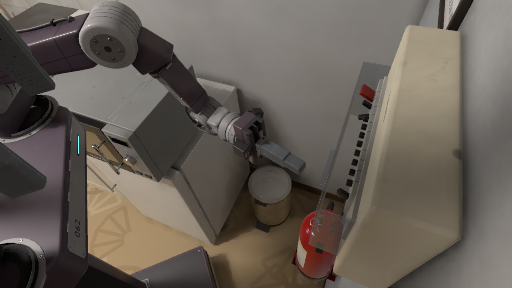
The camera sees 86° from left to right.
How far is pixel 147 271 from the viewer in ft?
4.833

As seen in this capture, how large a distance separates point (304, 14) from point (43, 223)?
0.958 m

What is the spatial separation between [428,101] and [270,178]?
4.279 feet

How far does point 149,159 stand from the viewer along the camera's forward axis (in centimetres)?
97.7

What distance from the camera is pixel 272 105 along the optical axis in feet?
4.696

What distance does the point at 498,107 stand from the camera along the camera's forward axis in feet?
0.766

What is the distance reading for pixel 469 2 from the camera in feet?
1.280

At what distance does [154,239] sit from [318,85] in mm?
1428

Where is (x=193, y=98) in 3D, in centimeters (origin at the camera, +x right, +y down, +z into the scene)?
(-13.4, -9.7, 59.3)

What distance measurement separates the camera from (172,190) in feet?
3.916

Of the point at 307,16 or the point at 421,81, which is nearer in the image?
the point at 421,81

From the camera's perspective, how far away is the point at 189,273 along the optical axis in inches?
57.15

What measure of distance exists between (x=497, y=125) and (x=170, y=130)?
3.173 feet

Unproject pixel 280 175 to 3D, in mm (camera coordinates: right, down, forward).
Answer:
(142, 182, 1608)

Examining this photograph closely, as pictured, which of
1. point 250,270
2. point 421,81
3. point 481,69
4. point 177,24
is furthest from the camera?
point 250,270

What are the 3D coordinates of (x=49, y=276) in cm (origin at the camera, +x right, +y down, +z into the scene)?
(-31.1, 20.0, 41.9)

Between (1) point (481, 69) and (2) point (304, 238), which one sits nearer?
(1) point (481, 69)

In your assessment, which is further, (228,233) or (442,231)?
(228,233)

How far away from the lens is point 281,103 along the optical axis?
4.570 ft

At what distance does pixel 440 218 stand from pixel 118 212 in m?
2.107

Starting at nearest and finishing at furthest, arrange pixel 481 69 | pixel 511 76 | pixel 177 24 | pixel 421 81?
1. pixel 511 76
2. pixel 481 69
3. pixel 421 81
4. pixel 177 24

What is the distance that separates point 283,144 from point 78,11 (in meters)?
1.232

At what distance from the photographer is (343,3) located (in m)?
0.913
